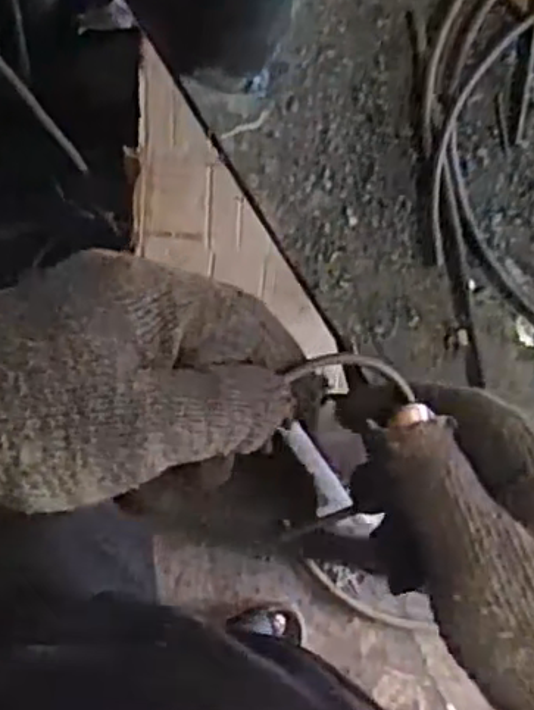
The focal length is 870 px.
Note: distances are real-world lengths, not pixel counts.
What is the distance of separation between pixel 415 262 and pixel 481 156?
0.216 feet

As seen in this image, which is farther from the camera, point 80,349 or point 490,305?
point 490,305

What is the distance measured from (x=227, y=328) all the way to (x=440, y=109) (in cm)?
21.0

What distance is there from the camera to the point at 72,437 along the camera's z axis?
25.0cm

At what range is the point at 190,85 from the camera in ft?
1.389

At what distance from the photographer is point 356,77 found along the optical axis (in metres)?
0.441

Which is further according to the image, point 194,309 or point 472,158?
point 472,158

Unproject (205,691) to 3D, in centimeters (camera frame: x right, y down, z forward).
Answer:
(-2.6, 14.4, 36.0)

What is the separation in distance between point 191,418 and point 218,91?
0.214 meters

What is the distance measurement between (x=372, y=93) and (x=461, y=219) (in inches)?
3.02

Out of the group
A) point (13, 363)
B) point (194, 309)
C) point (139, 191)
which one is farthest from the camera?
point (139, 191)

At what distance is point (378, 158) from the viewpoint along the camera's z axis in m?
0.434

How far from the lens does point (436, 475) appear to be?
0.290 m

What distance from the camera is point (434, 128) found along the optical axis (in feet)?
1.416

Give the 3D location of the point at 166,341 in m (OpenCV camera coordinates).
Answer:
(-0.032, -0.004, 0.273)

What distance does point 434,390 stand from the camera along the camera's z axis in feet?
1.034

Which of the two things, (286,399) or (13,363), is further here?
(286,399)

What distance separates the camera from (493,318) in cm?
42.6

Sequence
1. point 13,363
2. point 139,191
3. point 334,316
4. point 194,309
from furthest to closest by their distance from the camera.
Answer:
point 139,191, point 334,316, point 194,309, point 13,363

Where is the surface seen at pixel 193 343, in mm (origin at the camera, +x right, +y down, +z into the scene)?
(-24, -4, 277)

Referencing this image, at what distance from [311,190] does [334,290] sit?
0.051 meters

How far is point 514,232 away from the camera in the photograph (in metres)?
0.438

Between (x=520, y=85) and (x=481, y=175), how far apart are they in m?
0.052
